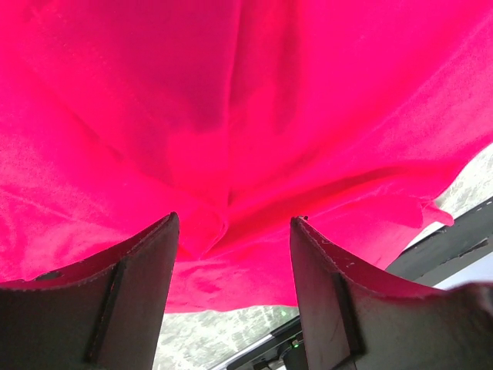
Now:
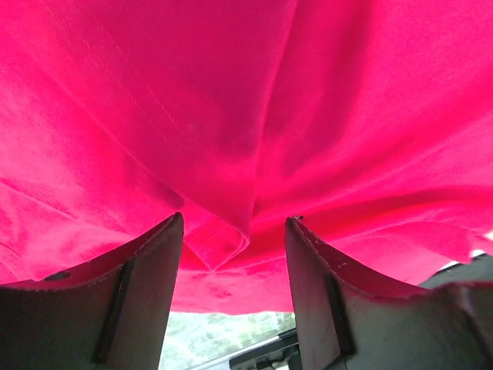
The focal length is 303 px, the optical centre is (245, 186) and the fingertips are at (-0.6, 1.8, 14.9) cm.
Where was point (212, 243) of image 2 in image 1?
[196, 232]
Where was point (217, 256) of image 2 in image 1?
[201, 244]
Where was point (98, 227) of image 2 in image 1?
[91, 224]
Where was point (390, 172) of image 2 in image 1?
[342, 152]
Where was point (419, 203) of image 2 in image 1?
[372, 179]
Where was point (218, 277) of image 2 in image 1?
[206, 270]
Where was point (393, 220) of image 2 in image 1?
[352, 197]
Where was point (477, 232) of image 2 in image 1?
[425, 199]
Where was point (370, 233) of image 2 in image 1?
[334, 210]
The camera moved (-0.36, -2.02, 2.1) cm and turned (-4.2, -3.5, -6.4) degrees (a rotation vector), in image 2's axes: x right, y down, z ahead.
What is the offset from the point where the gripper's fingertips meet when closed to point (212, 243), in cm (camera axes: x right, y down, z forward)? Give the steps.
In image 1: (196, 232)
Lens distortion: small
Corrected for the turn = (196, 232) rotated by (4.2, 3.5, 6.4) degrees = (212, 205)
Parallax in y = 205 - 243 = -38 px
Pixels from centre = 205 - 186 = 19 px
Depth = (focal length × move down - pixels from centre × move ahead) / parallax = (303 × (-2.02) - 19 × 2.1) / (-38) = (-612.06 - 39.9) / (-38) = -651.96 / (-38) = 17.2 cm
Right of the camera = (x - centre x) × depth / focal length = (212 - 245) × 17.2 / 303 = -1.9 cm
Down from the camera = (y - centre y) × depth / focal length = (243 - 186) × 17.2 / 303 = 3.2 cm
From the fingertips = (right, down, depth) - fingertips = (-1.9, 3.2, 17.2) - (-0.6, 1.8, 14.9) = (-1.3, 1.4, 2.3) cm
Would closing now pinch that exact spot? no
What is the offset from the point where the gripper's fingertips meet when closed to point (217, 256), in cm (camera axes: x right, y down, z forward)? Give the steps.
In image 1: (201, 244)
Lens distortion: small
Corrected for the turn = (201, 244) rotated by (4.2, 3.5, 6.4) degrees = (215, 217)
Parallax in y = 217 - 256 = -39 px
Pixels from centre = 217 - 186 = 31 px
Depth = (focal length × move down - pixels from centre × move ahead) / parallax = (303 × (-2.02) - 31 × 2.1) / (-39) = (-612.06 - 65.1) / (-39) = -677.16 / (-39) = 17.4 cm
Right of the camera = (x - centre x) × depth / focal length = (217 - 245) × 17.4 / 303 = -1.6 cm
Down from the camera = (y - centre y) × depth / focal length = (256 - 186) × 17.4 / 303 = 4.0 cm
From the fingertips = (right, down, depth) - fingertips = (-1.6, 4.0, 17.4) - (-0.6, 1.8, 14.9) = (-1.0, 2.2, 2.5) cm
Would closing now pinch that exact spot? no
